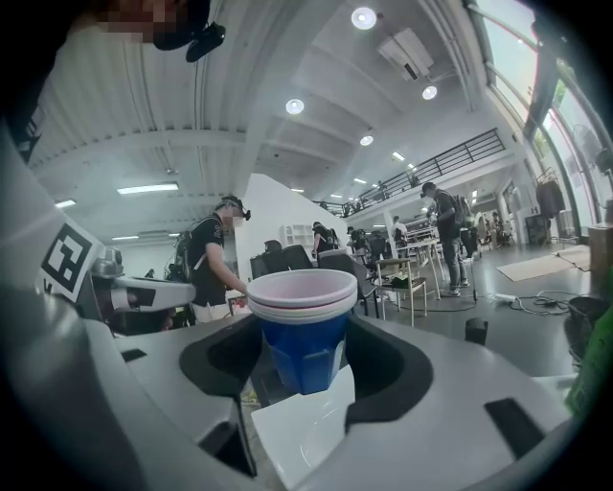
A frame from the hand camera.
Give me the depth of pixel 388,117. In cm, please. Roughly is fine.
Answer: I'd say 400 centimeters.
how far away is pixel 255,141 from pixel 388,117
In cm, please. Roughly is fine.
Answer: Around 560 centimeters.
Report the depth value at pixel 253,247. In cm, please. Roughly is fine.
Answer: It's 325 centimeters away.
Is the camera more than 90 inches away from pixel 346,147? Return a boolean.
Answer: True
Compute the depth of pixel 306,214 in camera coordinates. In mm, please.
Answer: That's 4557 millimeters.
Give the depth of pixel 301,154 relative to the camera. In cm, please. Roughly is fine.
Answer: Roughly 610 centimeters from the viewpoint.
